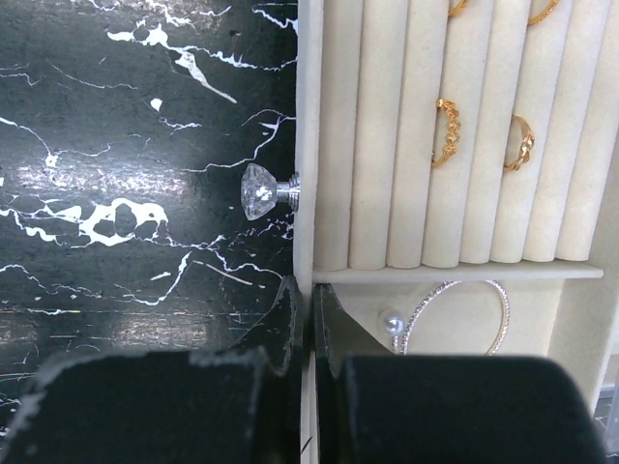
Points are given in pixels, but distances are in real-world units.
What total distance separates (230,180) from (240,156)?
0.046 ft

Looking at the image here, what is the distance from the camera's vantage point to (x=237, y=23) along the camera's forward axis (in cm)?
18.7

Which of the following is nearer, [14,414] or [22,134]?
[22,134]

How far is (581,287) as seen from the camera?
0.161 metres

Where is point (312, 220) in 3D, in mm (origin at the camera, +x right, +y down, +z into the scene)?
(0, -5, 118)

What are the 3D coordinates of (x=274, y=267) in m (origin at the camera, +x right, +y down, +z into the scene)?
(-0.023, 0.018, 0.224)

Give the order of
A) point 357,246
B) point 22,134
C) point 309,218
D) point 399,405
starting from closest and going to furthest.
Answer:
point 399,405 < point 309,218 < point 357,246 < point 22,134

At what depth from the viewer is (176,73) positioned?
0.613 feet

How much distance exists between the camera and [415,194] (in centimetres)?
14.0

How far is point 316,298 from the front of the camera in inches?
4.64

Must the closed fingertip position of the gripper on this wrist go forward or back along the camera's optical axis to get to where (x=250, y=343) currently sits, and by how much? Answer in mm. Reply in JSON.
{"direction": "back", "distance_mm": 66}

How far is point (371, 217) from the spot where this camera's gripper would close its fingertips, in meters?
0.037

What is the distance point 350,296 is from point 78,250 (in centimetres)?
14.6

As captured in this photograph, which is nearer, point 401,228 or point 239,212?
point 401,228

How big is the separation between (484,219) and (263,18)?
144mm

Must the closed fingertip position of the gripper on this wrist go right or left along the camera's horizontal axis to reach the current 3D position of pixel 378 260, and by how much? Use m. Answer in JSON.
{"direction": "right", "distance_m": 0.027}

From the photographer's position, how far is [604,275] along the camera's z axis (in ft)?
0.508

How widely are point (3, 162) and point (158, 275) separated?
0.090 meters

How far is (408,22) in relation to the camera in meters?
0.128

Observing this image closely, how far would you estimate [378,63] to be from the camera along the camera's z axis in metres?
0.128

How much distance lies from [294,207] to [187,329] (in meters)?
0.136

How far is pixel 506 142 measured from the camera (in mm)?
141

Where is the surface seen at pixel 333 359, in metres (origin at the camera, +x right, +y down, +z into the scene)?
(0.004, 0.024, 0.072)

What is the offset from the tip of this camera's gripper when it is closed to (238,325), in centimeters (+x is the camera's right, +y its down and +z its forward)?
(-4.3, 3.4, 7.8)

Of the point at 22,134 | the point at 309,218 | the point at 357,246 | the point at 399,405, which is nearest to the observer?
the point at 399,405

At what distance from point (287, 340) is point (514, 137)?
11.8 cm
